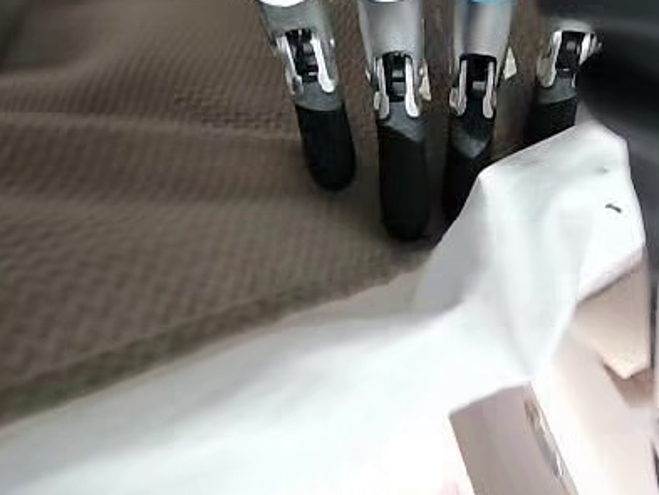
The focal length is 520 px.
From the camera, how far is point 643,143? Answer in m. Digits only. 0.087
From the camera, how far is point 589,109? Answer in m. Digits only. 0.090
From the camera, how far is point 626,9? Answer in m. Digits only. 0.091
